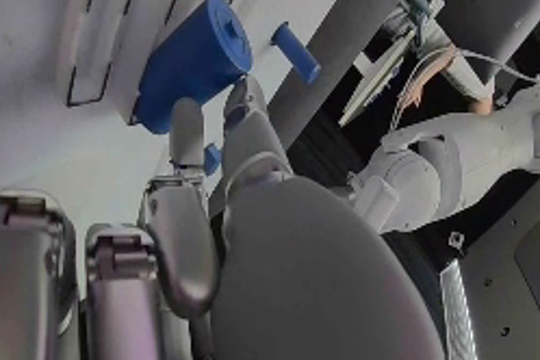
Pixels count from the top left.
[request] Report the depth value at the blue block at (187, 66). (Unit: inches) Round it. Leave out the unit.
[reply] 5
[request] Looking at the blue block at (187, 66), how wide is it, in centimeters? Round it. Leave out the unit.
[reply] 3
